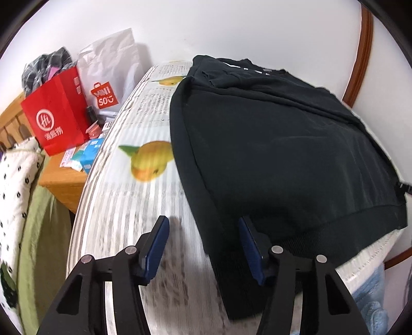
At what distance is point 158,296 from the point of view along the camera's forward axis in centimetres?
9.0

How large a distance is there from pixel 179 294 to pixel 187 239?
0.147ft

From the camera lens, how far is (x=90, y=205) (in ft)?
0.42

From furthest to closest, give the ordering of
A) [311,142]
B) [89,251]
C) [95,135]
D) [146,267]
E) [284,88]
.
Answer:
1. [95,135]
2. [284,88]
3. [311,142]
4. [89,251]
5. [146,267]

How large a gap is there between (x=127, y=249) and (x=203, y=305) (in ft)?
0.23

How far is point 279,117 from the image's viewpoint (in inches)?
8.76

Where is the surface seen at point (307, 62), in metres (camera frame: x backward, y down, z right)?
(-0.438, -0.506, 0.453)

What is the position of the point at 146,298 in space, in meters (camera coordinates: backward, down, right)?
(-0.087, 0.089, -0.043)

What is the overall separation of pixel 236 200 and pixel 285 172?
0.219ft

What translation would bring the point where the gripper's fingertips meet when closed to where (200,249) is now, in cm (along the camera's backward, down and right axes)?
(1.6, 2.0, -0.2)

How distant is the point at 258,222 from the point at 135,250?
3.85 inches

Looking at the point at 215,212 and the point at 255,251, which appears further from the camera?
the point at 215,212

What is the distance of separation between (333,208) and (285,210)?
0.07 meters

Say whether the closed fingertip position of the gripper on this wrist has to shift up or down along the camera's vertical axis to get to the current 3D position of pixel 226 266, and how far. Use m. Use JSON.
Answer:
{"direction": "down", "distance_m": 0.031}

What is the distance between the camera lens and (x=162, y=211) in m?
0.13

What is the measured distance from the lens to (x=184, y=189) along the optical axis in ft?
0.46

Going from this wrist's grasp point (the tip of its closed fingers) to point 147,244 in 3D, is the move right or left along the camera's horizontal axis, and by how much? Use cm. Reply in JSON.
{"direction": "left", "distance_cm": 3.2}

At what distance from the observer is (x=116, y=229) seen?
0.382ft

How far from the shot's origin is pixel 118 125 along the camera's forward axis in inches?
8.17

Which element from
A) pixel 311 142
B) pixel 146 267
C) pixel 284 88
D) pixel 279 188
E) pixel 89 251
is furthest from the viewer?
pixel 284 88

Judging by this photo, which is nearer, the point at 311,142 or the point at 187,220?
the point at 187,220

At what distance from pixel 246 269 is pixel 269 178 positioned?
0.09 meters

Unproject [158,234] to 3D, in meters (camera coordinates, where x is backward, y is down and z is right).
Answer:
(-0.094, 0.035, -0.029)

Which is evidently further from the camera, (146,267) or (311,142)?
(311,142)

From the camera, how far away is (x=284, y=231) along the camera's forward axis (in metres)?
0.12

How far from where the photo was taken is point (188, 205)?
0.14m

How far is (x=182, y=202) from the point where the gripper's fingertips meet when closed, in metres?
0.03
